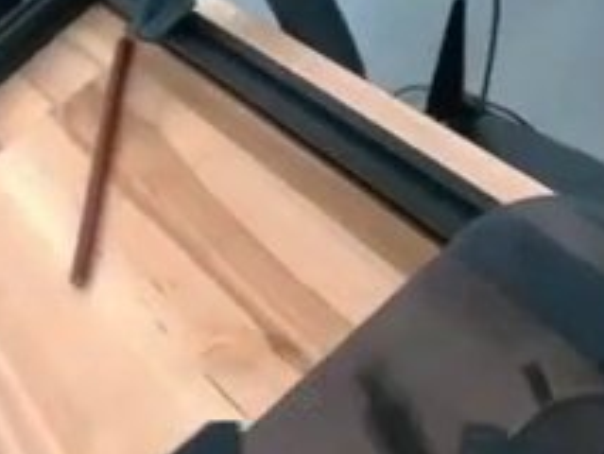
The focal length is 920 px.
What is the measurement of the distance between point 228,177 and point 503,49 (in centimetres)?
130.0

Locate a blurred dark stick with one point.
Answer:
(401, 444)

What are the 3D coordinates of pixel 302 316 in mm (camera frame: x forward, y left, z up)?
(344, 0, -34)

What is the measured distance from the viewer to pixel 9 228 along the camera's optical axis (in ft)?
1.480

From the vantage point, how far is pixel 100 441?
34.5cm

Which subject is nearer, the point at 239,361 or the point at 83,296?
the point at 239,361

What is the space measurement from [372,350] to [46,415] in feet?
0.611

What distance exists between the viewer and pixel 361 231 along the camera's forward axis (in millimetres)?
359

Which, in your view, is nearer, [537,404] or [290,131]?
[537,404]

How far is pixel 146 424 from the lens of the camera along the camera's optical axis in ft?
1.125

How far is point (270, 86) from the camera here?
1.374ft

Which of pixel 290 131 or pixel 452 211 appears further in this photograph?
pixel 290 131

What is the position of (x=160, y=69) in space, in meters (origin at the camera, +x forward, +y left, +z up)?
(0.480, 0.073, 0.080)

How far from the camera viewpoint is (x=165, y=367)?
1.166 feet

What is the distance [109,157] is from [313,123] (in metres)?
0.117

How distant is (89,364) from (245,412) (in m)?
0.082

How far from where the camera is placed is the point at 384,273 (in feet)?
1.121

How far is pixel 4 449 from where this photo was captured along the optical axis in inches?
14.29
